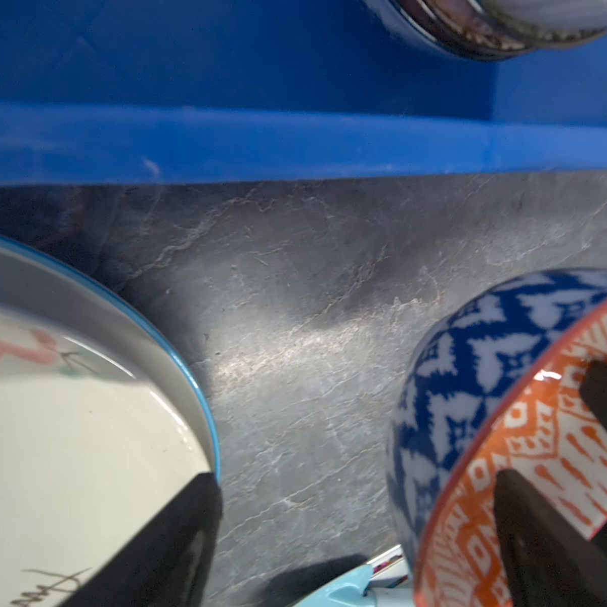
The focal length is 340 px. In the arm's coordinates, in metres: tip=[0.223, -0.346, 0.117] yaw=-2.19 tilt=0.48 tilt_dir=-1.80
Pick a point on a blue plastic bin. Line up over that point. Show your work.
Blue plastic bin: pixel (7, 91)
Going straight down, the gripper lands at: (263, 346)
Gap right in the image ~ -0.079 m
Gap up in the image ~ 0.104 m
Image right, in the arm's axes = (cos(yaw), sin(yaw)) = (cos(-2.19), sin(-2.19)) = (-0.580, -0.814)
Image up, in the arm's axes = (-sin(yaw), cos(yaw)) = (0.814, -0.580)
Move = gap right * image right + gap up * image up = -0.079 * (-0.580, -0.814) + 0.104 * (0.814, -0.580) = (0.130, 0.004) m
Goal = tip + move = (0.223, -0.346) + (0.130, 0.004) = (0.353, -0.342) m
Distance to move = sqrt(0.130**2 + 0.004**2) = 0.130 m
Lined up before the move (within 0.02 m)? 0.130 >= 0.02, so no
